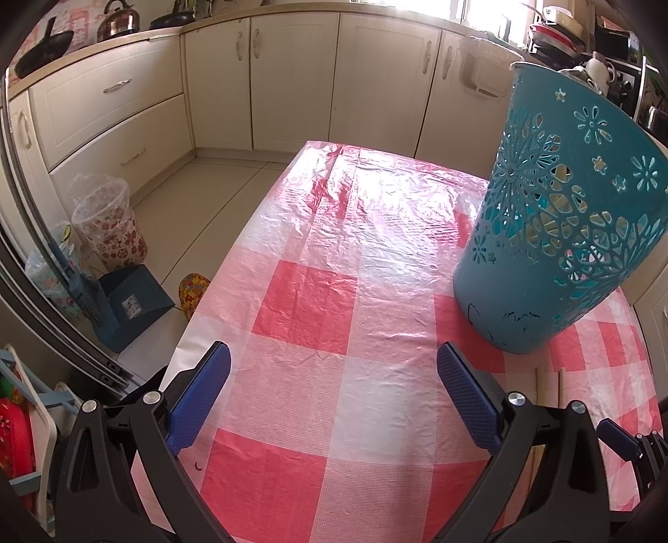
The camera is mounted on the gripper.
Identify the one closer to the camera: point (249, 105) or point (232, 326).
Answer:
point (232, 326)
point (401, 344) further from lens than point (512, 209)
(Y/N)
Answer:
Y
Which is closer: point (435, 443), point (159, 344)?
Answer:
point (435, 443)
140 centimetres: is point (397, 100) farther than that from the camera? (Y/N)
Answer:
N
